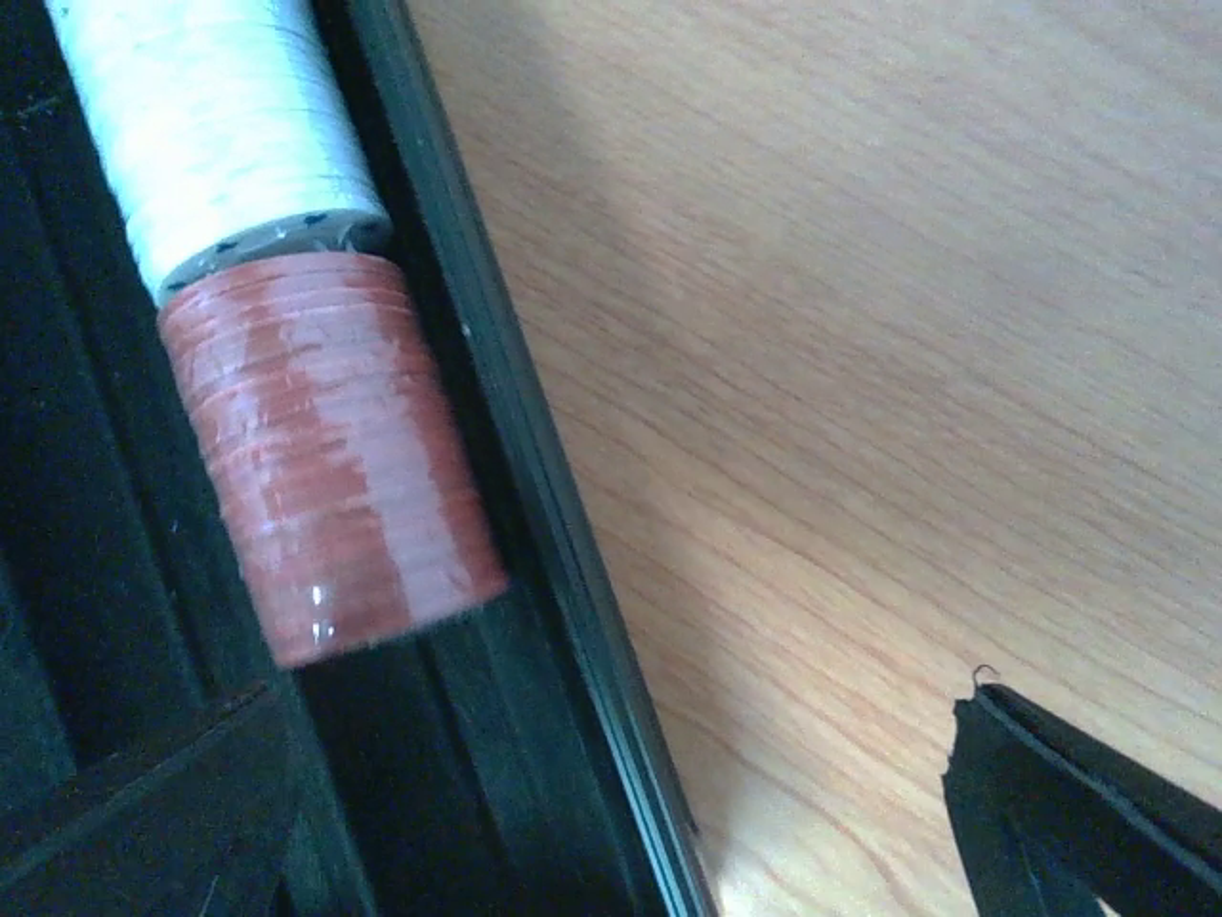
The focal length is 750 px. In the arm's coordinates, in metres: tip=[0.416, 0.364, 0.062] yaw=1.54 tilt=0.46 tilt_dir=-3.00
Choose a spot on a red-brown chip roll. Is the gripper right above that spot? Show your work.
Red-brown chip roll: pixel (308, 381)
Where the gripper would land: (629, 690)
Gap right in the image ≈ -0.044 m
Gap up in the image ≈ 0.045 m
Image right, in the arm's axes = (cos(yaw), sin(yaw)) = (cos(1.54), sin(1.54)) = (0.031, 1.000)
Image up, in the arm's axes = (-sin(yaw), cos(yaw)) = (-1.000, 0.031)
Move = gap right × image right + gap up × image up = -0.044 × (0.031, 1.000) + 0.045 × (-1.000, 0.031) = (-0.046, -0.043) m
Goal = tip + move = (0.416, 0.364) + (-0.046, -0.043) = (0.370, 0.321) m
Distance to move = √((-0.046)² + (-0.043)²) = 0.063 m
Lined up (within 0.02 m)? 0.063 ≥ 0.02, so no
